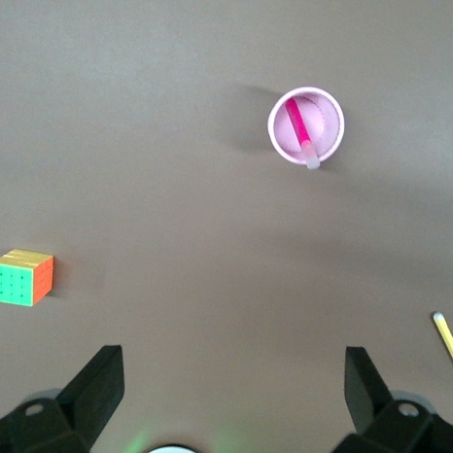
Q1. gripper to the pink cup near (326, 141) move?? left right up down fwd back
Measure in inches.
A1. 4in to the right, 6in up, 14in forward.

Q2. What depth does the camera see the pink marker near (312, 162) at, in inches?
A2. 18in.

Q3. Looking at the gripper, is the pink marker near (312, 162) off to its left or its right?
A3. Right.

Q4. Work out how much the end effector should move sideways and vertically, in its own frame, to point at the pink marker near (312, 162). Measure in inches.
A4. 3in to the right, 4in up.

